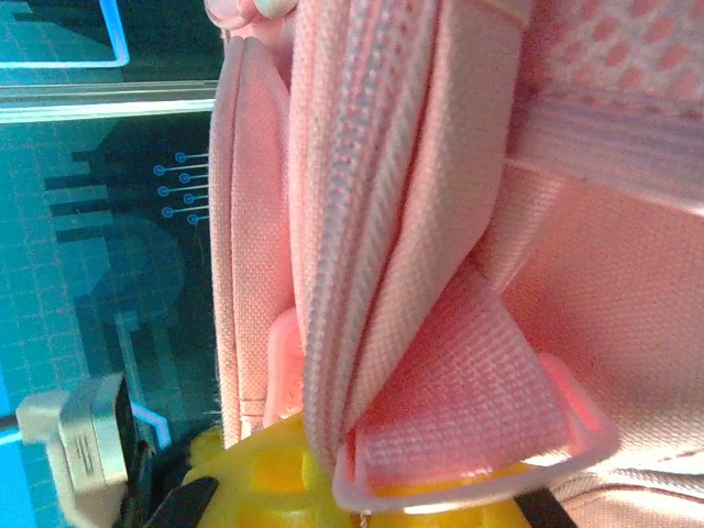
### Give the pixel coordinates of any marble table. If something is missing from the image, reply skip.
skip

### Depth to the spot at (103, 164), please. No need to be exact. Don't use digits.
Seventy-one centimetres.

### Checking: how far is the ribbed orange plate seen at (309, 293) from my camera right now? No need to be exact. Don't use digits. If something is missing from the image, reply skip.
skip

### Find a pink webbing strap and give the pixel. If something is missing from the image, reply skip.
(473, 385)

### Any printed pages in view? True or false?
False.

